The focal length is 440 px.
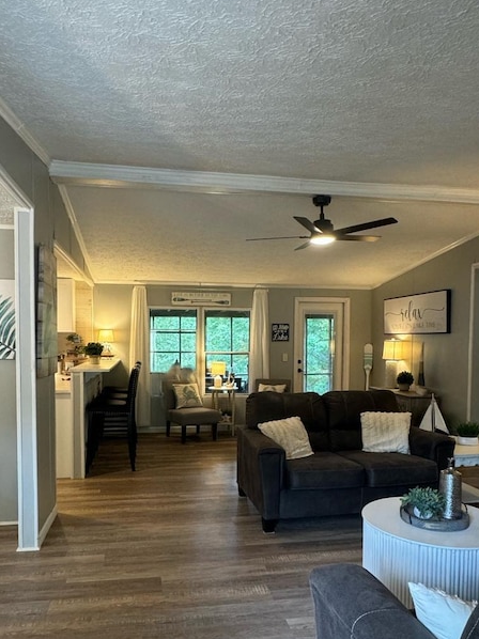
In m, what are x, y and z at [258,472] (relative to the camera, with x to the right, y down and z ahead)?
(0.14, 1.16, 3.22)

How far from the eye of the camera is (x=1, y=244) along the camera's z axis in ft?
11.2

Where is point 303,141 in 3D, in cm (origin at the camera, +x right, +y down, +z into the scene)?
(41, -114, 304)

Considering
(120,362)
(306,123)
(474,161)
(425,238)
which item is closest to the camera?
(306,123)

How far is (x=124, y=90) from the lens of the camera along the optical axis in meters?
2.36

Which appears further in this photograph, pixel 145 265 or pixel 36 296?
pixel 145 265

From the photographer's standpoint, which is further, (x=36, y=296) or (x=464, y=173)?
(x=464, y=173)

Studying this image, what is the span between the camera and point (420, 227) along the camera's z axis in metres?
5.25

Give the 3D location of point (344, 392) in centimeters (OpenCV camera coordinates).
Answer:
(99, 70, 416)

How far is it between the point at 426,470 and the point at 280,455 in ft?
3.93

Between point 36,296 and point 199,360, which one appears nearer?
point 36,296

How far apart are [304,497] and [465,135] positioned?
2653 mm

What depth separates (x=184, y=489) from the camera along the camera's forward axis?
13.3ft

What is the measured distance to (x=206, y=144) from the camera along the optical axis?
3078mm

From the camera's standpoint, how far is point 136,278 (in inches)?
262

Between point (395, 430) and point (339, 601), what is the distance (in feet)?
8.96

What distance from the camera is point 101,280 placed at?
6644 mm

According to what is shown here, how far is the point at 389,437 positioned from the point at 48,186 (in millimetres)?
3442

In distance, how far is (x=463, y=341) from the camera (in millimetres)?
5537

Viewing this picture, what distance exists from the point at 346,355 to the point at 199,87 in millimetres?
5853

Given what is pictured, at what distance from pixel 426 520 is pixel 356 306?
564 centimetres

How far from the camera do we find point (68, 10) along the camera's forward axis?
1.76 m

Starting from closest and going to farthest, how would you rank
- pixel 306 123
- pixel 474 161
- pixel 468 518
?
pixel 468 518 → pixel 306 123 → pixel 474 161
